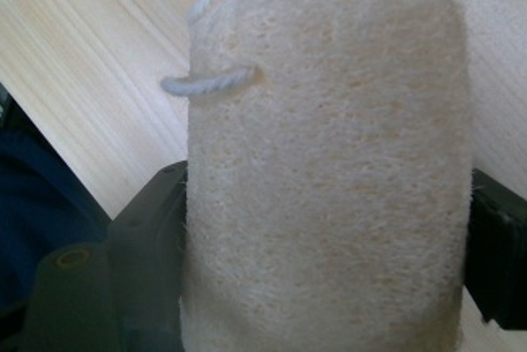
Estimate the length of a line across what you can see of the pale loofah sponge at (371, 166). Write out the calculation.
True span ≈ 5.4 cm
Opposite edges: (190, 166), (471, 166)
Span in pixels = 471 - 190 = 281 px
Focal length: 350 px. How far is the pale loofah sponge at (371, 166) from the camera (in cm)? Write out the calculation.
Depth = focal length × true span / span in pixels = 350 × 5.4 / 281 = 6.7 cm
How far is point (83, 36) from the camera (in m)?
0.15
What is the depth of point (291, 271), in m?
0.07
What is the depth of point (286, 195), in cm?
6.3
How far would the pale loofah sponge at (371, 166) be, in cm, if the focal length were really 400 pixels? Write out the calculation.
Depth = focal length × true span / span in pixels = 400 × 5.4 / 281 = 7.7 cm
